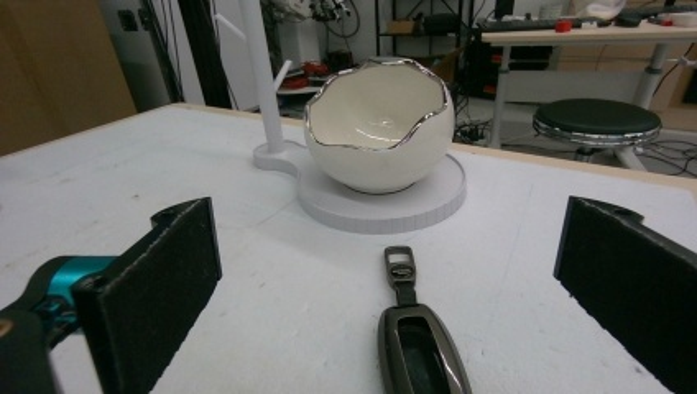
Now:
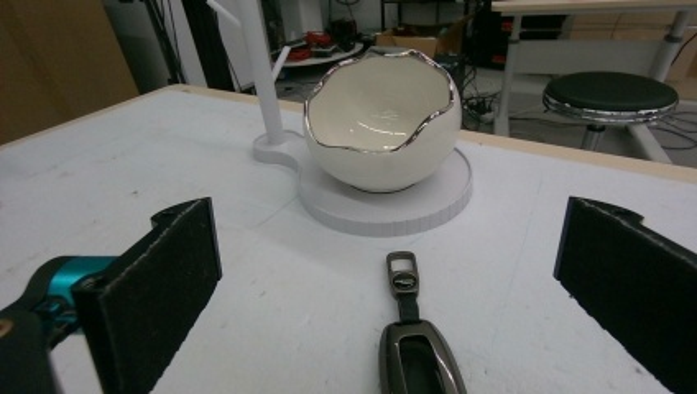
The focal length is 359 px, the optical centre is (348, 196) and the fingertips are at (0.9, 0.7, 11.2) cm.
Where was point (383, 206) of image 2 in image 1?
[381, 205]
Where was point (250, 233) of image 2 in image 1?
[250, 232]
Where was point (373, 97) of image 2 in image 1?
[371, 105]
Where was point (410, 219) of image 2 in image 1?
[406, 216]
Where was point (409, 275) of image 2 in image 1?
[406, 266]
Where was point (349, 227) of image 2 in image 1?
[347, 225]
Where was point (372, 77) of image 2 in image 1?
[369, 86]
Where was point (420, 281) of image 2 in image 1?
[416, 272]
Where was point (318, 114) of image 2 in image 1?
[317, 118]
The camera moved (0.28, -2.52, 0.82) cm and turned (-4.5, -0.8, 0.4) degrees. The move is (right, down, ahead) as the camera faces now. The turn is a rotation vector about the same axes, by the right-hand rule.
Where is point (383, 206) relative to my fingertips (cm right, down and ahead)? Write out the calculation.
Same point in image 1: (381, 205)
Lens distortion: small
With the camera's turn undone = (381, 205) rotated by (4.5, 0.8, -0.4) degrees = (386, 177)
Shift in y = 177 − 206 = -29 px
Pixels from centre = 177 − 196 = -19 px
Depth = (focal length × move down − pixels from centre × move ahead) / shift = (359 × (-2.52) − (-19) × 0.82) / (-29) = (-904.68 − (-15.58)) / (-29) = -889.1 / (-29) = 30.7 cm
Right of the camera = (x − centre x) × depth / focal length = (383 − 348) × 30.7 / 359 = 3.0 cm
Down from the camera = (y − centre y) × depth / focal length = (206 − 196) × 30.7 / 359 = 0.9 cm
Offset = (right, down, depth) − fingertips = (3.0, 0.9, 30.7) − (0.9, 0.7, 11.2) = (2.1, 0.2, 19.5) cm
Between the fingers? no
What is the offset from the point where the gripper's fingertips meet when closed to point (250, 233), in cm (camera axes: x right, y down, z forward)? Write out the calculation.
Same point in image 1: (250, 232)
Lens distortion: small
With the camera's turn undone = (250, 232) rotated by (4.5, 0.8, -0.4) degrees = (256, 204)
Shift in y = 204 − 233 = -29 px
Pixels from centre = 204 − 196 = 8 px
Depth = (focal length × move down − pixels from centre × move ahead) / shift = (359 × (-2.52) − 8 × 0.82) / (-29) = (-904.68 − 6.56) / (-29) = -911.24 / (-29) = 31.4 cm
Right of the camera = (x − centre x) × depth / focal length = (250 − 348) × 31.4 / 359 = -8.6 cm
Down from the camera = (y − centre y) × depth / focal length = (233 − 196) × 31.4 / 359 = 3.2 cm
Offset = (right, down, depth) − fingertips = (-8.6, 3.2, 31.4) − (0.9, 0.7, 11.2) = (-9.5, 2.5, 20.2) cm
Between the fingers? no
